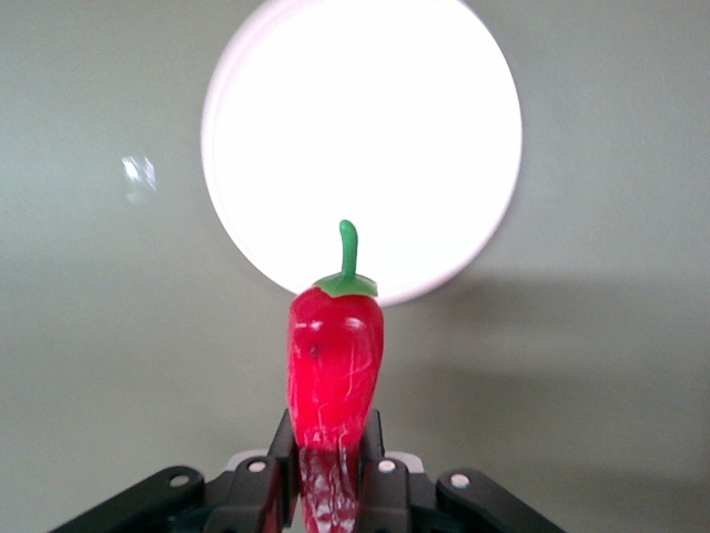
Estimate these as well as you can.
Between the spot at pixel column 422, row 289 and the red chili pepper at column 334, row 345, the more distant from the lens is the spot at pixel column 422, row 289.
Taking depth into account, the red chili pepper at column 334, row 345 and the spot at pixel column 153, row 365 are 27cm apart.
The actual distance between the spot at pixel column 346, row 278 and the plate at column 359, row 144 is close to 17cm.
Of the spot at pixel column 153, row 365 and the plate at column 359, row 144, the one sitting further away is the spot at pixel column 153, row 365.
